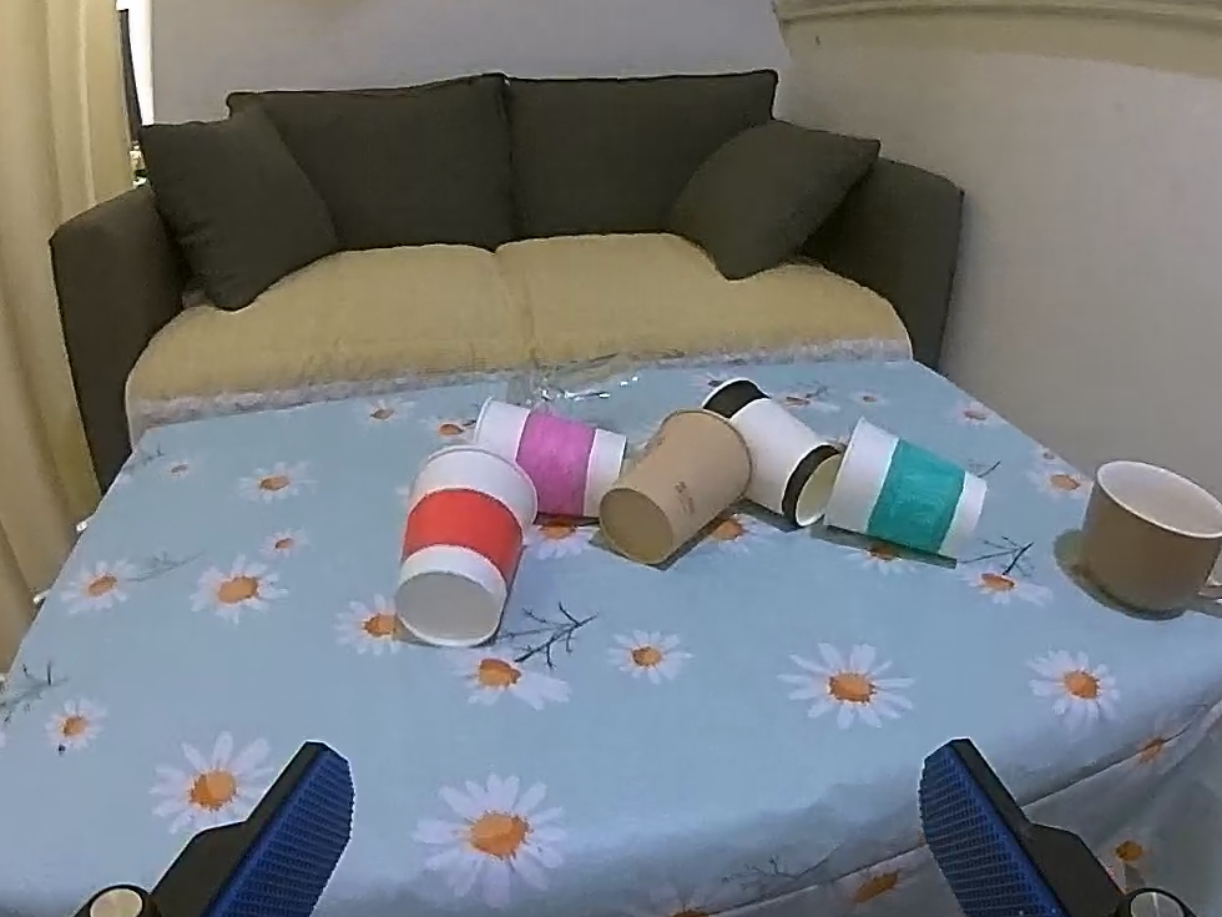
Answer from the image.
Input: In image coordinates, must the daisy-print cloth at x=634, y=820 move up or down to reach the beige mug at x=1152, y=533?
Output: up
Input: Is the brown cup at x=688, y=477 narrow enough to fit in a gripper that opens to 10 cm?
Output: yes
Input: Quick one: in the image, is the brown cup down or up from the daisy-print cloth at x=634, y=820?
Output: up
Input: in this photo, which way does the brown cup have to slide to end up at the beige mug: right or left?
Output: right
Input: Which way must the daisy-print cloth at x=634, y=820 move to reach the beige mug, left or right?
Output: right
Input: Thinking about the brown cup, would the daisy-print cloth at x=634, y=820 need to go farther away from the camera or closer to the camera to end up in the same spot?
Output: farther
